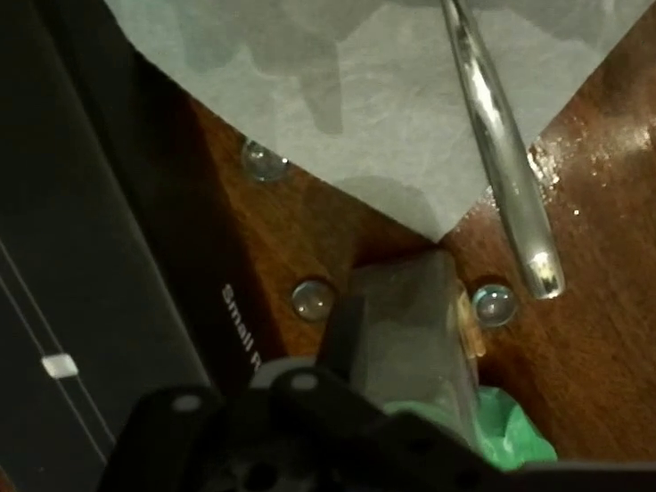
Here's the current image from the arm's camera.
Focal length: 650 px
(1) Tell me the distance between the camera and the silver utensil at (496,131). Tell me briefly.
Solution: 219 millimetres.
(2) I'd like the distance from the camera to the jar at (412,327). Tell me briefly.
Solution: Close to 205 millimetres.
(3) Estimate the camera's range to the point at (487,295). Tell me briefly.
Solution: 249 millimetres, roughly.
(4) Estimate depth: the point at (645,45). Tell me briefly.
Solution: Roughly 205 millimetres from the viewpoint.
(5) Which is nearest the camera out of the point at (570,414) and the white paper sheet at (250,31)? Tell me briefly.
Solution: I'd say the white paper sheet at (250,31).
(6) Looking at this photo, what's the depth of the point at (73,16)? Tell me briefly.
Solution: 181 millimetres.
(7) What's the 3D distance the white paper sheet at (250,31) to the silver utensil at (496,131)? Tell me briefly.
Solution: Roughly 87 millimetres in a straight line.
